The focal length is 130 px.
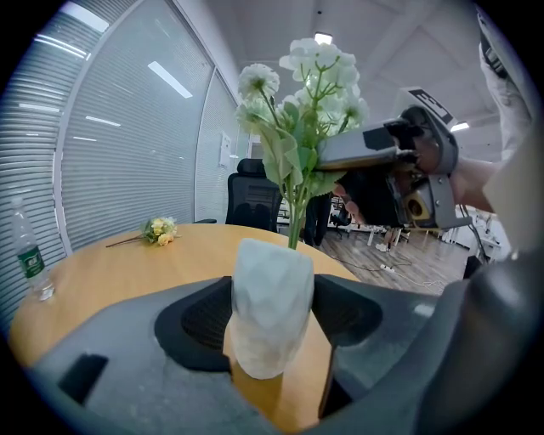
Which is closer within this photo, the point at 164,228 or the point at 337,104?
the point at 337,104

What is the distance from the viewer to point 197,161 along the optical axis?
44.88 inches

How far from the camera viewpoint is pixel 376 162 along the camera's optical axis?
8.6 cm

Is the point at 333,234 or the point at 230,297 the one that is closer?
the point at 230,297

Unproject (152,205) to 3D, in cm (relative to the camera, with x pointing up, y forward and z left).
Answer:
(7.2, 70.2, 83.6)

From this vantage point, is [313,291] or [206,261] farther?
[206,261]

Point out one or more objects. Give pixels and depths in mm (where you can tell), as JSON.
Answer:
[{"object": "small white faceted vase", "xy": [270, 307], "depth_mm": 68}, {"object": "water bottle", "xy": [29, 261]}, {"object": "small yellow bouquet", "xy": [160, 228], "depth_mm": 427}]

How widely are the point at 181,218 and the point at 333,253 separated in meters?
2.208

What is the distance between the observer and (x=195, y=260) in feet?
1.190

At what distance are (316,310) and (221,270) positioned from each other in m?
0.327

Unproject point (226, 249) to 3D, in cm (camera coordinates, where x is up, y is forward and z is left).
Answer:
(-12.8, 46.1, 17.3)

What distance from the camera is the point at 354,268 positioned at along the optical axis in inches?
61.41

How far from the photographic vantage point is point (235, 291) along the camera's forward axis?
0.076 metres

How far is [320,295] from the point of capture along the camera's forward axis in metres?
0.074

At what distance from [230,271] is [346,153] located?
372 millimetres

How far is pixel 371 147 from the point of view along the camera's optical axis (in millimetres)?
78

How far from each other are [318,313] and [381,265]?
239.6 centimetres

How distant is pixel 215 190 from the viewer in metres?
1.626
